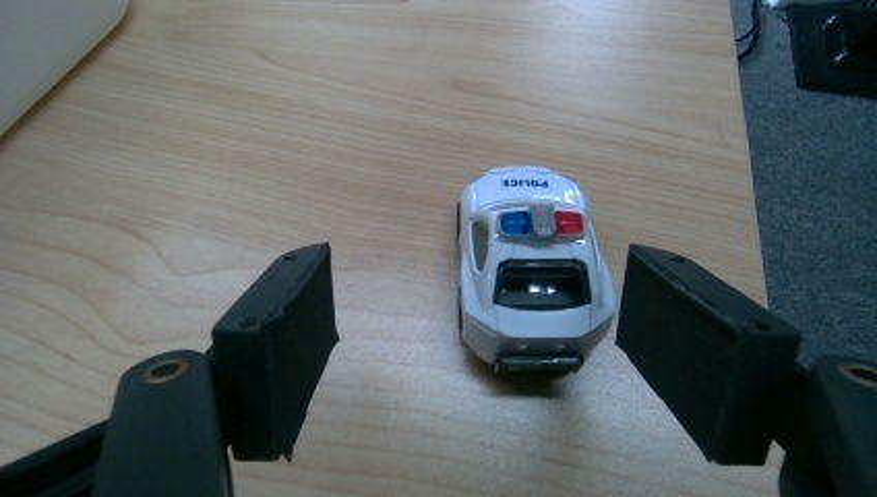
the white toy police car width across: 3.7 cm.
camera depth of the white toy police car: 11.4 cm.
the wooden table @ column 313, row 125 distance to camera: 18.2 cm.
